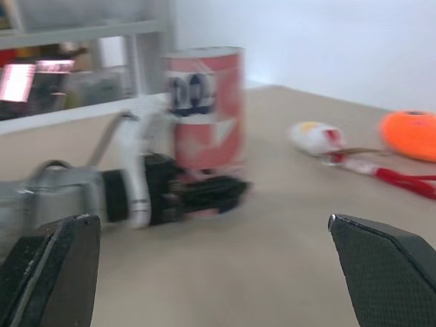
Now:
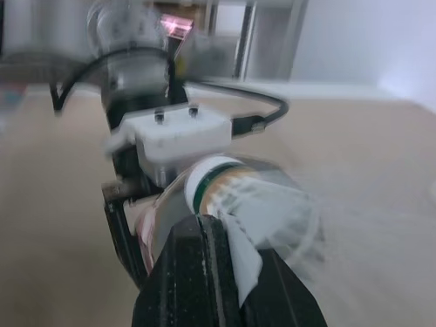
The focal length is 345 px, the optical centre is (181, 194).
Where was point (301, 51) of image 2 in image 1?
hidden
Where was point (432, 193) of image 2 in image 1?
[290, 140]
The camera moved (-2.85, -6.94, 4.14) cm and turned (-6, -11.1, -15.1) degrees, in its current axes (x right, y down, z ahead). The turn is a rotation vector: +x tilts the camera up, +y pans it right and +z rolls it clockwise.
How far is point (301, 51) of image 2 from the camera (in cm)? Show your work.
In image 1: hidden, so can't triangulate
Estimated depth ~ 108.4 cm
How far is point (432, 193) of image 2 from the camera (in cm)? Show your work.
In image 1: (290, 140)
Lens distortion: small
Without the rotation = (290, 140) rotated by (6, 11.1, 15.1) degrees = (389, 139)
Disparity in y = 139 - 193 = -54 px
Pixels from centre = 139 - 194 = -55 px
Depth = (focal length * move down - pixels from centre * move ahead) / disparity = (345 * (-6.94) - (-55) * 4.14) / (-54) = (-2394.3 - (-227.7)) / (-54) = -2166.6 / (-54) = 40.1 cm
